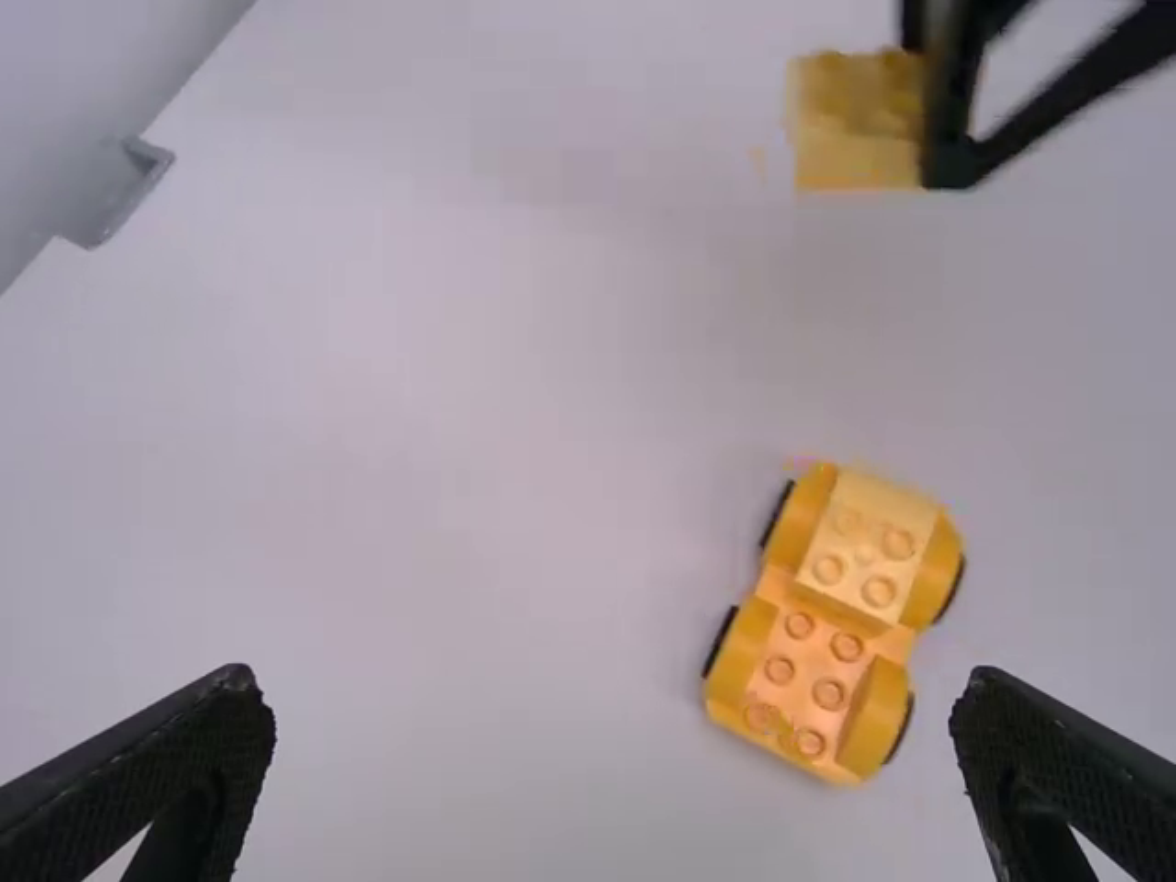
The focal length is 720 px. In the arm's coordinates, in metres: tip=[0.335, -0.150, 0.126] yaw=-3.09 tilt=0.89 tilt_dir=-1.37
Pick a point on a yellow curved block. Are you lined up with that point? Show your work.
Yellow curved block: at (864, 555)
Where the gripper would land if lowered vertically: (692, 743)
Error right in the picture ~ 0.057 m
Error up in the picture ~ 0.050 m
Picture right, in the arm's axes = (cos(yaw), sin(yaw)) = (cos(-3.09), sin(-3.09)) = (-0.999, -0.052)
Picture up, in the arm's axes = (-sin(yaw), cos(yaw)) = (0.052, -0.999)
Move = error right * picture right + error up * picture up = 0.057 * (-0.999, -0.052) + 0.050 * (0.052, -0.999) = (-0.054, -0.053) m
Target = tip + move = (0.335, -0.150) + (-0.054, -0.053) = (0.281, -0.203) m
Length of the move = sqrt((-0.054)**2 + (-0.053)**2) = 0.076 m
Lined up (within 0.02 m)? 0.076 >= 0.02, so no
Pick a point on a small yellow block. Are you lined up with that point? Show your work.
Small yellow block: at (855, 105)
Where the gripper would land if lowered vertically: (692, 743)
Error right in the picture ~ 0.056 m
Error up in the picture ~ 0.140 m
Picture right, in the arm's axes = (cos(yaw), sin(yaw)) = (cos(-3.09), sin(-3.09)) = (-0.999, -0.052)
Picture up, in the arm's axes = (-sin(yaw), cos(yaw)) = (0.052, -0.999)
Move = error right * picture right + error up * picture up = 0.056 * (-0.999, -0.052) + 0.140 * (0.052, -0.999) = (-0.049, -0.143) m
Target = tip + move = (0.335, -0.150) + (-0.049, -0.143) = (0.286, -0.293) m
Length of the move = sqrt((-0.049)**2 + (-0.143)**2) = 0.151 m
Lined up (within 0.02 m)? 0.151 >= 0.02, so no
